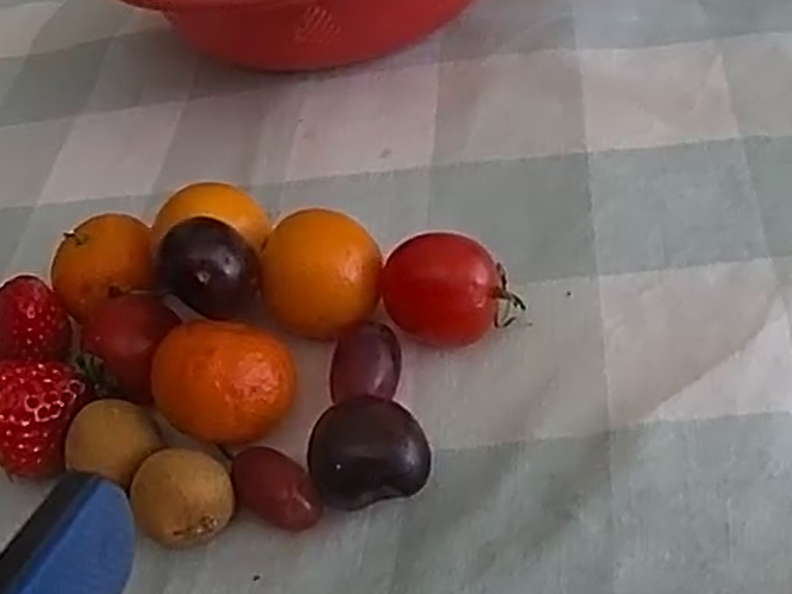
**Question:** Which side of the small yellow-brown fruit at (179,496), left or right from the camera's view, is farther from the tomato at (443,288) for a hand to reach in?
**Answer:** left

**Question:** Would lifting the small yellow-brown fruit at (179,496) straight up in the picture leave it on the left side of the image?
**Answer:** yes

